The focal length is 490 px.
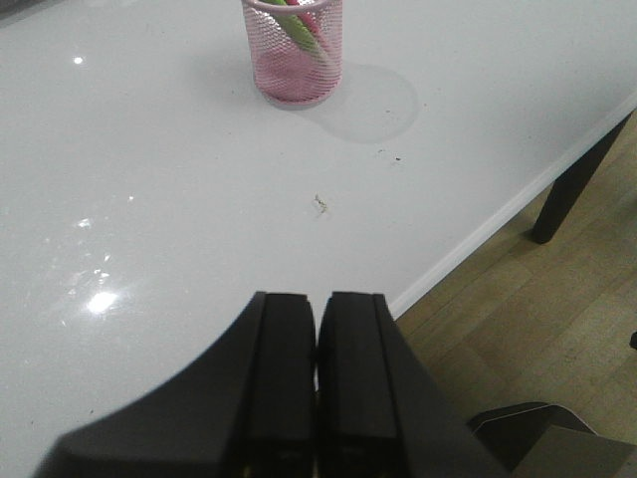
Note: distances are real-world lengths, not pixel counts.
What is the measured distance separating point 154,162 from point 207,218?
7.2 centimetres

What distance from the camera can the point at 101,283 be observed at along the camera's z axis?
0.344 meters

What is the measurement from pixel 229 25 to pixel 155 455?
481mm

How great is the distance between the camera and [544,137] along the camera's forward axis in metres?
0.401

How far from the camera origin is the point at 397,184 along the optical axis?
381 mm

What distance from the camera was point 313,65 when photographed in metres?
0.393

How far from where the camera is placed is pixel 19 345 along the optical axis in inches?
12.71

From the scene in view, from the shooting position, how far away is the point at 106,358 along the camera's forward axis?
0.317 m

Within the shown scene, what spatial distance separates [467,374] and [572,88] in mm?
776

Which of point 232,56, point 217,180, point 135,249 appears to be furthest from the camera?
point 232,56

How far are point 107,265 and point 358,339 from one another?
302 millimetres

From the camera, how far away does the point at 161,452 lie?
61 millimetres

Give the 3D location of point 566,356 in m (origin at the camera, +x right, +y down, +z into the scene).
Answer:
(0.537, 0.302, 1.068)

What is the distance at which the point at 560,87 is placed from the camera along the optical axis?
1.406 feet

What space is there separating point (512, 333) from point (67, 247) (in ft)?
3.247

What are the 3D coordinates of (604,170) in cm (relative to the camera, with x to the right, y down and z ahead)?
(76.3, -12.3, 131.6)

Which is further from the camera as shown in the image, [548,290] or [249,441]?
[548,290]

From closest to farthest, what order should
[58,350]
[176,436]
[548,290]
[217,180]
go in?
[176,436] < [58,350] < [217,180] < [548,290]

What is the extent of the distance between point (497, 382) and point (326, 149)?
0.847 metres

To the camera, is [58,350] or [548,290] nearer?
[58,350]

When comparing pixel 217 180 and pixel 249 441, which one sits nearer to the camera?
pixel 249 441

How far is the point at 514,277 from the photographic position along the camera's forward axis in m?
1.167

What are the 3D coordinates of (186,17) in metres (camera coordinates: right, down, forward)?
(-0.133, -0.199, 0.491)
